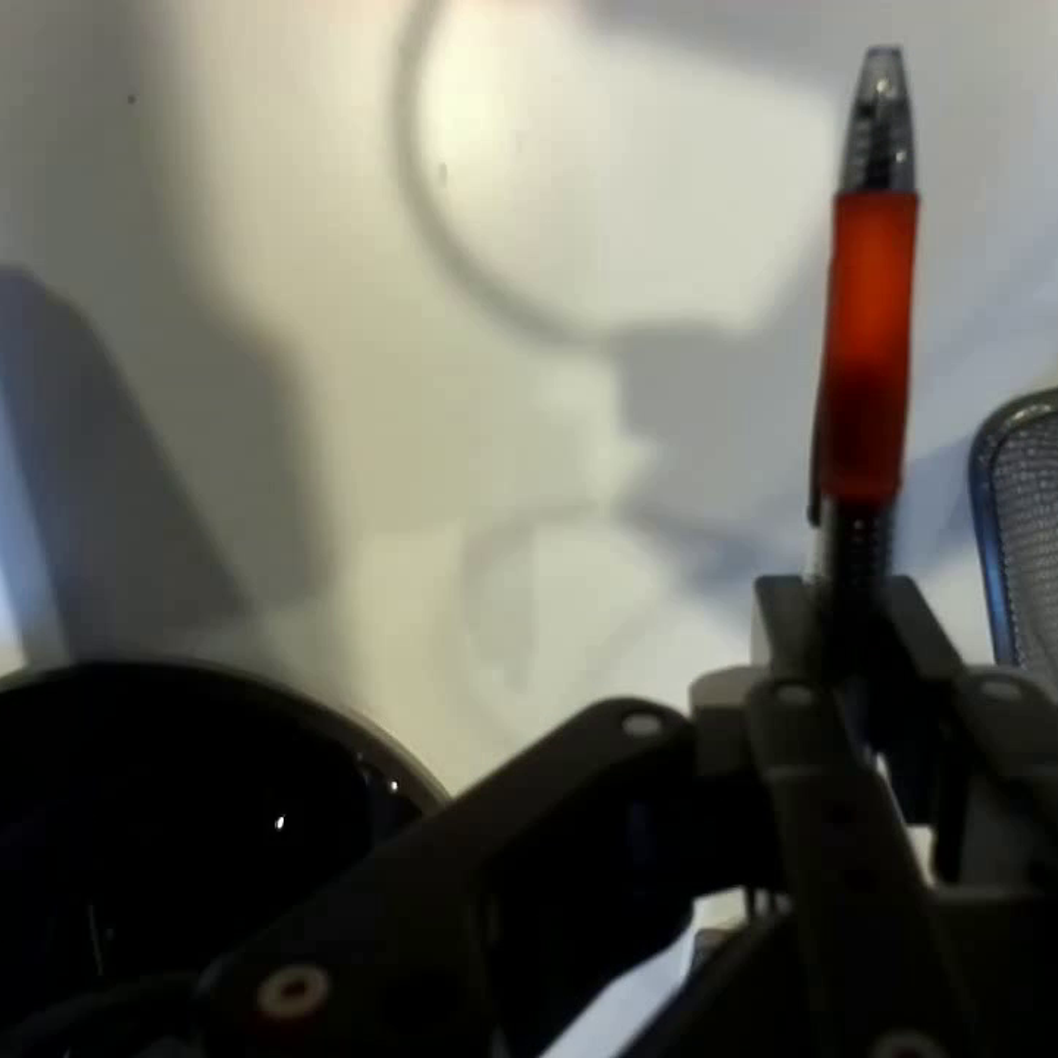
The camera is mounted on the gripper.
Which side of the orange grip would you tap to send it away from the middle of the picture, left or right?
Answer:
left
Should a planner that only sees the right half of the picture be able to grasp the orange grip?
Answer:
yes
